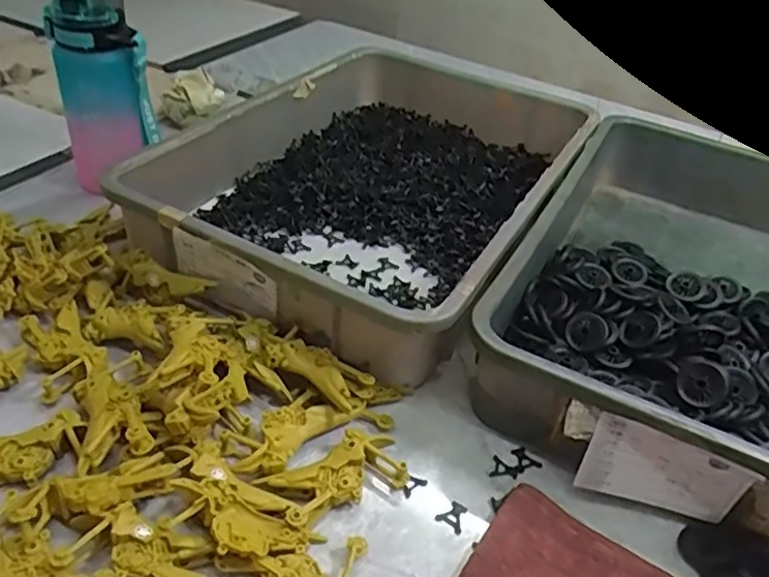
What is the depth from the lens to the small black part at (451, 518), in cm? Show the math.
Edges: (435, 516), (460, 533)
Real size parallel to the image plane ≈ 2.2 cm
Apparent size = √((460 - 435)² + (533 - 516)²) = 30 px
Focal length ≈ 650 px
Depth = focal length × real size / apparent size = 650 × 2.2 / 30 = 47.7 cm
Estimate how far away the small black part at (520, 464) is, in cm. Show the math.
Edges: (488, 476), (537, 460)
Real size parallel to the image plane ≈ 4.1 cm
Apparent size = √((537 - 488)² + (476 - 460)²) = 52 px
Depth = focal length × real size / apparent size = 650 × 4.1 / 52 = 51.2 cm
